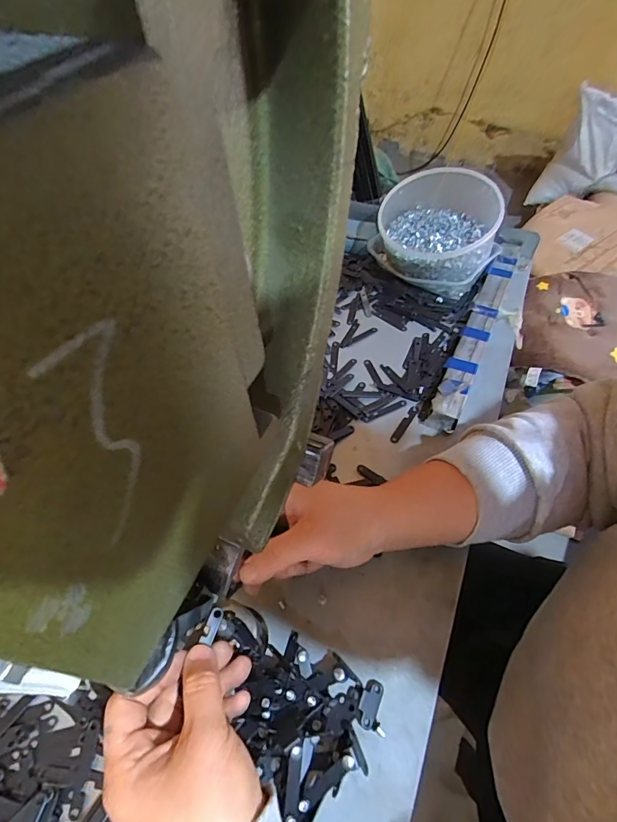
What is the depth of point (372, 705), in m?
0.30
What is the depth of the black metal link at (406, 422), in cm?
44.7
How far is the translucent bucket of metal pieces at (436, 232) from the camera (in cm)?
58.5
